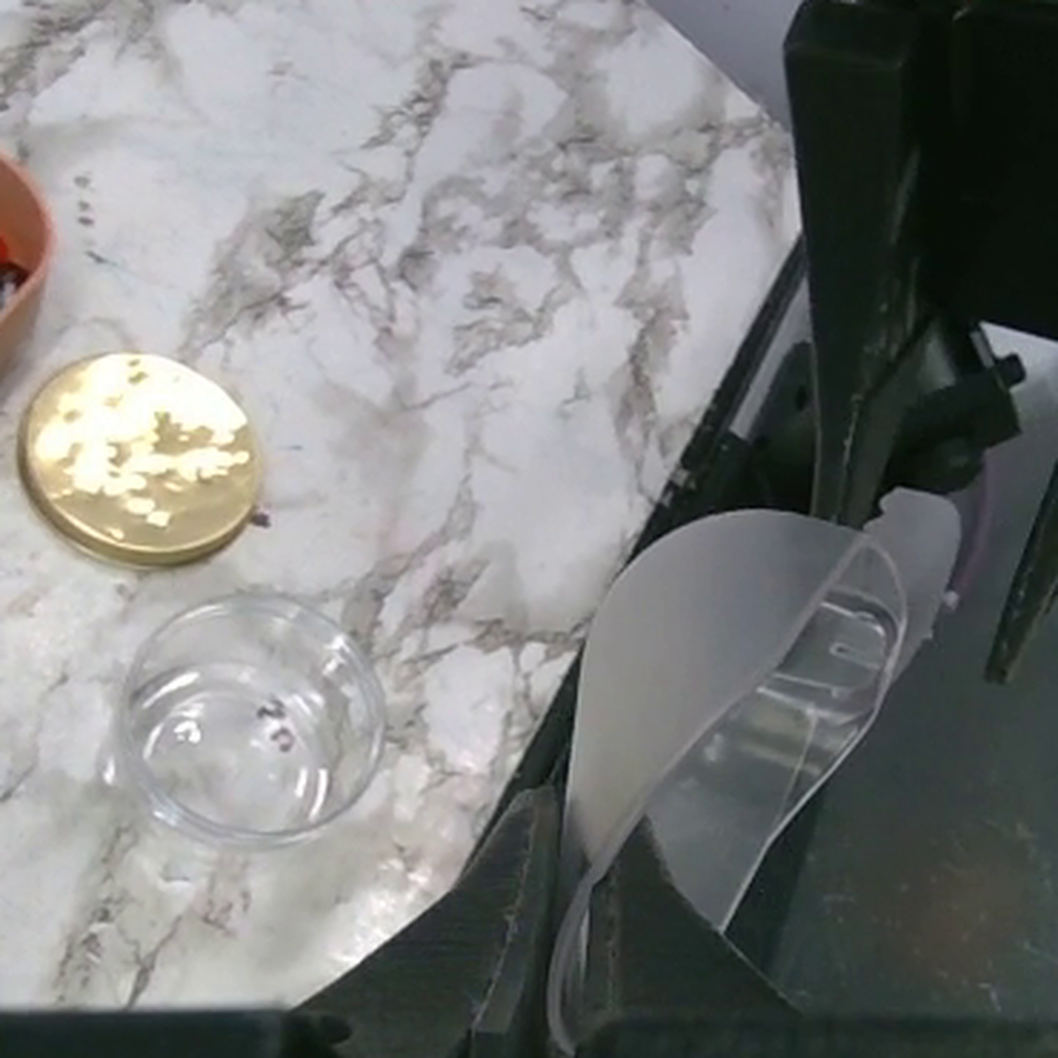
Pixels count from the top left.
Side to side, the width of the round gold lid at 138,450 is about 0.08m.
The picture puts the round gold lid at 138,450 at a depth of 0.41m.
